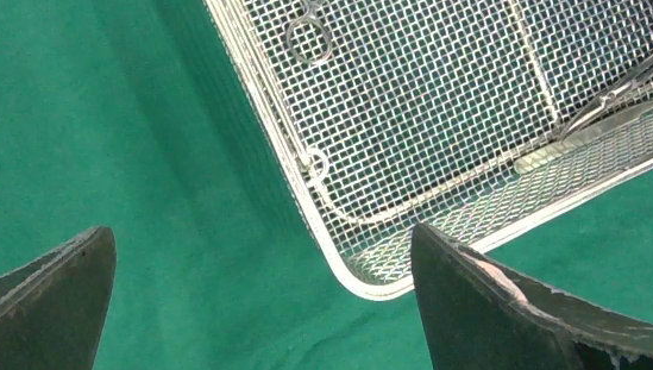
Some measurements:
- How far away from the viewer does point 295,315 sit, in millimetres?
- 309 mm
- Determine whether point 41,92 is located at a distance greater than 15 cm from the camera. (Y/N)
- Y
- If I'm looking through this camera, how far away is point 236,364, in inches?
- 11.9 in
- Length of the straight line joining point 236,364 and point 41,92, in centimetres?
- 19.3 cm
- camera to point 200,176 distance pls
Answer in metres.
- 0.291 m
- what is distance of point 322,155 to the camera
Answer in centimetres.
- 30.4 cm
